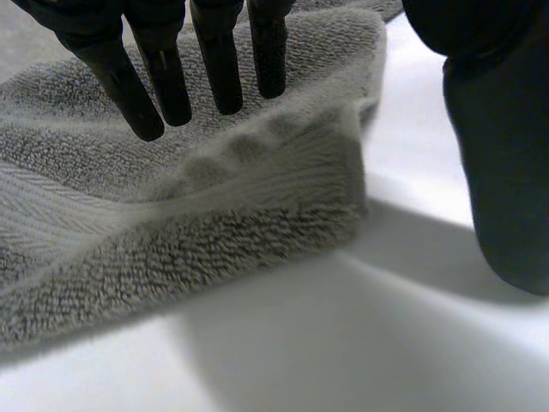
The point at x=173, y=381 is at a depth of 6.2 in.
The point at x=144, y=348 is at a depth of 6.5 in.
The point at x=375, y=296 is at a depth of 6.2 in.
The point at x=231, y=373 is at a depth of 6.1 in.
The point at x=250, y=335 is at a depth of 6.3 in.
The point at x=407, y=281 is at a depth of 6.2 in.
